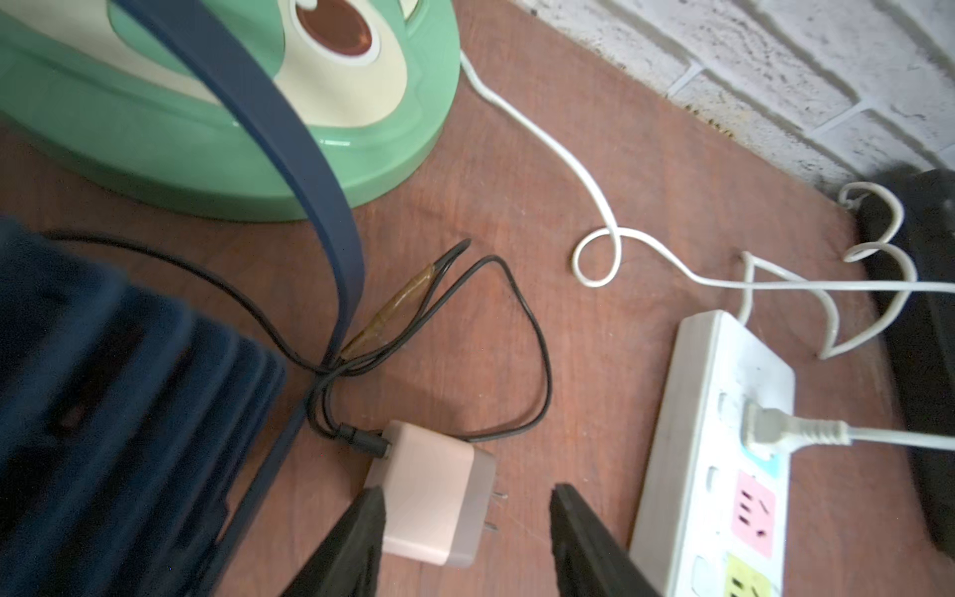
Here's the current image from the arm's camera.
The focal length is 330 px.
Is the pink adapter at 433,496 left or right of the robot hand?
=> left
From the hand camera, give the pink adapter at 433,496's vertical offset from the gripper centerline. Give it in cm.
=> 3.1 cm down
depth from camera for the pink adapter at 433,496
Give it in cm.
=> about 12.7 cm
